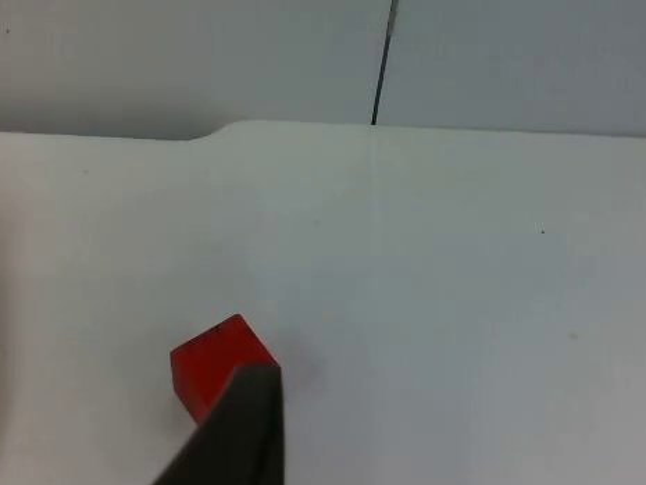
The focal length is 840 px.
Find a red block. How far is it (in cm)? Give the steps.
Pixel: (206, 360)
Edges: (176, 393), (254, 335)
Span in pixels = sqrt((254 - 176)**2 + (393 - 335)**2) = 97 px
True span ~ 6.3 cm
Distance = focal length * true span / span in pixels = 840 * 6.3 / 97 = 54.6 cm
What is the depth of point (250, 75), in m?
0.69
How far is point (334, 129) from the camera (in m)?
0.73
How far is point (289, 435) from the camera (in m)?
0.54
